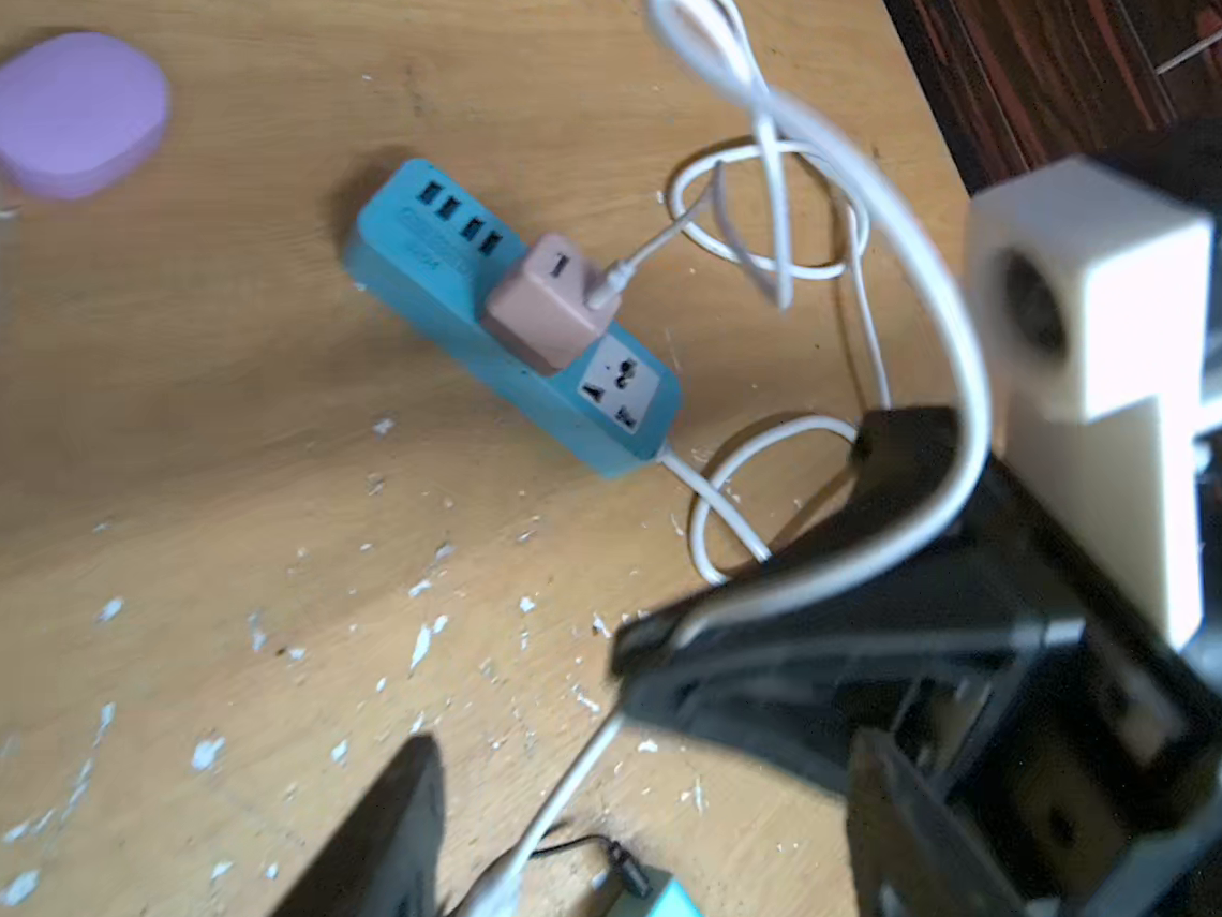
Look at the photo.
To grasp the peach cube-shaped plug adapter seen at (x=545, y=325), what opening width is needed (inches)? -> 2
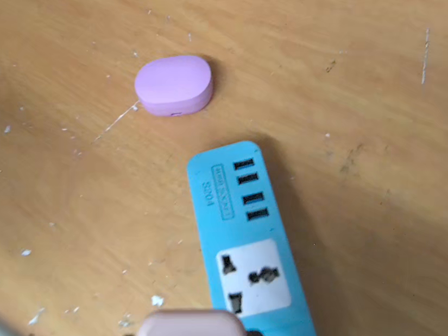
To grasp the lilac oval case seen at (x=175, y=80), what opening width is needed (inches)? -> 2
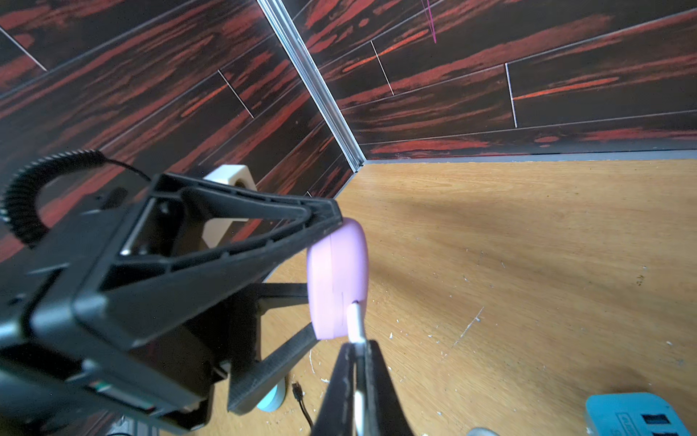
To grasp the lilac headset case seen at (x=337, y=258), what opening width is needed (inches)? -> 1
